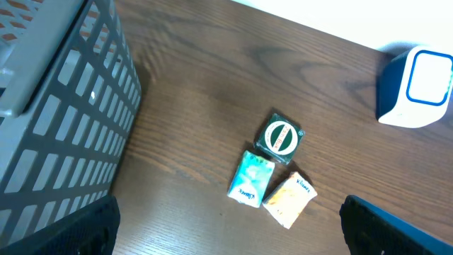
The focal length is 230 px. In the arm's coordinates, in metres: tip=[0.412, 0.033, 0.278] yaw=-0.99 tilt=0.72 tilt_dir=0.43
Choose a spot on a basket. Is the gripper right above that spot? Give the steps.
Basket: at (49, 128)
Going straight down, the gripper lands at: (204, 193)
Error right in the picture ~ -0.112 m
Error up in the picture ~ 0.046 m
Picture right, in the arm's axes = (cos(yaw), sin(yaw)) = (cos(-0.99), sin(-0.99)) = (0.549, -0.836)
Picture up, in the arm's axes = (-sin(yaw), cos(yaw)) = (0.836, 0.549)
Move = error right * picture right + error up * picture up = -0.112 * (0.549, -0.836) + 0.046 * (0.836, 0.549) = (-0.023, 0.119) m
Target = tip + move = (0.412, 0.033) + (-0.023, 0.119) = (0.389, 0.152) m
Distance to move = sqrt((-0.023)**2 + 0.119**2) = 0.121 m
Lined up (within 0.02 m)? 0.121 >= 0.02, so no
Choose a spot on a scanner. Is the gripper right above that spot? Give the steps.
Scanner: at (417, 88)
Going straight down, the gripper lands at: (204, 193)
Error right in the picture ~ 0.339 m
Error up in the picture ~ 0.167 m
Picture right, in the arm's axes = (cos(yaw), sin(yaw)) = (cos(-0.99), sin(-0.99)) = (0.549, -0.836)
Picture up, in the arm's axes = (-sin(yaw), cos(yaw)) = (0.836, 0.549)
Move = error right * picture right + error up * picture up = 0.339 * (0.549, -0.836) + 0.167 * (0.836, 0.549) = (0.326, -0.192) m
Target = tip + move = (0.412, 0.033) + (0.326, -0.192) = (0.738, -0.159) m
Distance to move = sqrt(0.326**2 + (-0.192)**2) = 0.378 m
Lined up (within 0.02 m)? 0.378 >= 0.02, so no
